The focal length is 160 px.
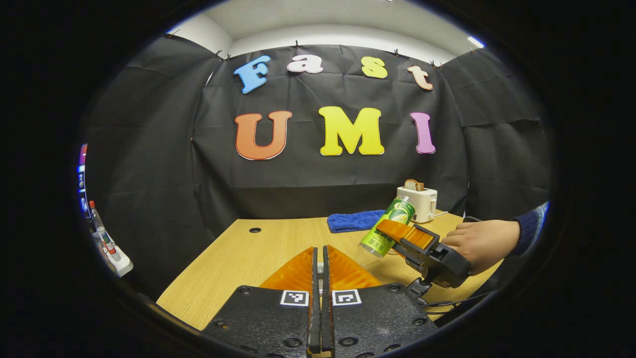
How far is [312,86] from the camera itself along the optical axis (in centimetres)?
72.5

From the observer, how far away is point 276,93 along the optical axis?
28.49 inches

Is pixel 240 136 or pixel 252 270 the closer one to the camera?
pixel 252 270

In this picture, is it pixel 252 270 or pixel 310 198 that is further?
pixel 310 198

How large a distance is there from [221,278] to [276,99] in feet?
2.93

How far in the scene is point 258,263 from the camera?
35.4cm

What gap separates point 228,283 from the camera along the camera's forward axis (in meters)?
0.25

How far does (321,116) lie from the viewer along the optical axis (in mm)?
726

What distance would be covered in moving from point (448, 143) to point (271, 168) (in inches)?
41.21

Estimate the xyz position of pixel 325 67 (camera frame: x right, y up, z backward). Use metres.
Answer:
(0.049, 0.786, -0.726)

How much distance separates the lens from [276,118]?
0.72 metres

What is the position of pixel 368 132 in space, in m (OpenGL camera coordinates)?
(0.259, 0.284, -0.729)

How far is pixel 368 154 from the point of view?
72.8cm

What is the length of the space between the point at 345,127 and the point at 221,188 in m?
0.70

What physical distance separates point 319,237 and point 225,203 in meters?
0.51

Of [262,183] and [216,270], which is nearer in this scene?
[216,270]

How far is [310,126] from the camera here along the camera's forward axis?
0.72 m
